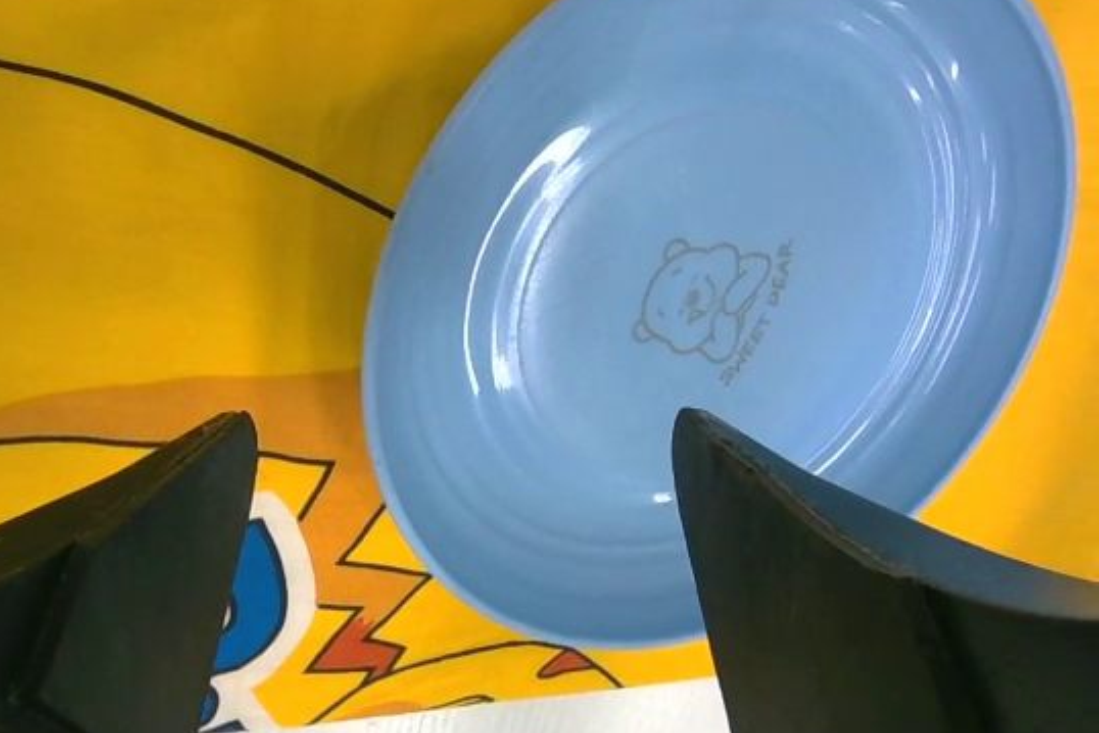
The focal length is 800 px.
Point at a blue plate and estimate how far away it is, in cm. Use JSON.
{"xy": [756, 186], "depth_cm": 20.8}
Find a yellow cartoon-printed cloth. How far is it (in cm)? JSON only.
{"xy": [125, 88], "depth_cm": 15.9}
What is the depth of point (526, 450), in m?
0.220
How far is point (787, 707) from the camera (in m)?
0.095
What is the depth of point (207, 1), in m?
0.157
